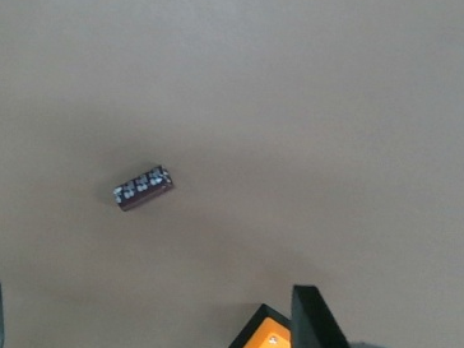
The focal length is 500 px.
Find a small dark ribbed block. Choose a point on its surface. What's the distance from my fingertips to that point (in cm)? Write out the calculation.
Where the fingertips would meet: pixel (151, 297), depth ≈ 16.4 cm
Small dark ribbed block: pixel (143, 188), depth ≈ 54.4 cm
Ahead = object depth - fingertip depth = 54.4 - 16.4 = 38.0 cm
Right of the fingertips ≈ -3.4 cm
Down from the fingertips ≈ 1.7 cm
Total distance = √(ahead² + right² + down²) = √(38.0² + (-3.4)² + 1.7²) = 38.2 cm
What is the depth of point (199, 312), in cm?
59.2
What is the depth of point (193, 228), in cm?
57.6
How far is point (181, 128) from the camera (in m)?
0.56
